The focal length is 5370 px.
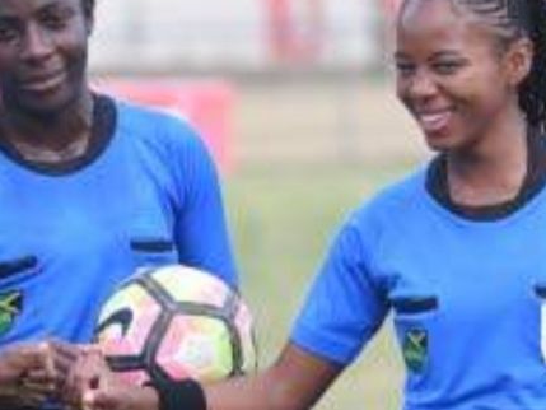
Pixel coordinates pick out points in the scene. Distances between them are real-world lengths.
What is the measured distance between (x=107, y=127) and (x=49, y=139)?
148 millimetres

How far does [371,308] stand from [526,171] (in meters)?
0.37

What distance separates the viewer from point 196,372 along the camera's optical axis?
978 centimetres

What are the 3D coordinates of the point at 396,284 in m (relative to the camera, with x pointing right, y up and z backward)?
(0.21, -0.14, -9.24)

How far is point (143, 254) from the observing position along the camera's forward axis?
33.0 ft

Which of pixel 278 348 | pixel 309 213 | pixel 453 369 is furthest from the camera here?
pixel 309 213

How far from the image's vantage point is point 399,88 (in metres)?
9.20

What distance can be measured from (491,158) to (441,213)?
5.3 inches

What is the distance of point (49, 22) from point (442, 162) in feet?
2.86

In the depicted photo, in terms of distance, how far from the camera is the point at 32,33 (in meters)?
9.79

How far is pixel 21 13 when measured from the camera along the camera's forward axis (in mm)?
9816

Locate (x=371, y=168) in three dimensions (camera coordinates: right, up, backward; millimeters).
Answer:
(934, 346, -51211)

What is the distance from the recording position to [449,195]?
30.5 ft

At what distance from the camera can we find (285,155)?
57.0 m

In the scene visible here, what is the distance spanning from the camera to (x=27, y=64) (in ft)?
32.2

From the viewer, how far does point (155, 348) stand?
969 centimetres

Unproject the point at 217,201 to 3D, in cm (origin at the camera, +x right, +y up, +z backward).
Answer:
(-11, 1, -1044)

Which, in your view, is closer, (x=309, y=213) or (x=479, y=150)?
(x=479, y=150)

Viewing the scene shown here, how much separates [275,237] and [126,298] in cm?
2708

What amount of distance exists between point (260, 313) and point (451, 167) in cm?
1873

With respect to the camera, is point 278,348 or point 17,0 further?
point 278,348

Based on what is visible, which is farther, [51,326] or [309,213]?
[309,213]

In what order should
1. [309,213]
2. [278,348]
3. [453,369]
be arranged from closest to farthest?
[453,369]
[278,348]
[309,213]
